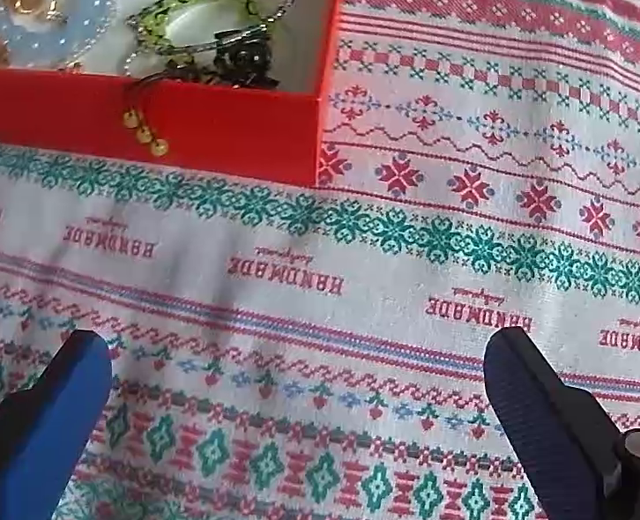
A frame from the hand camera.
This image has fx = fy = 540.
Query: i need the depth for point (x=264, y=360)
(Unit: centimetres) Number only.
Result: 18.8
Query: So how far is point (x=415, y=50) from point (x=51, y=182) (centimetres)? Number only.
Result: 17.1
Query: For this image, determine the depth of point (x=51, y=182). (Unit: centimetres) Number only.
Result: 20.6
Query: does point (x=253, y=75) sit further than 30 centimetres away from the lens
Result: No
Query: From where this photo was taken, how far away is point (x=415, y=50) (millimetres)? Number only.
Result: 231
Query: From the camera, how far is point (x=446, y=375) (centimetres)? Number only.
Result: 18.8
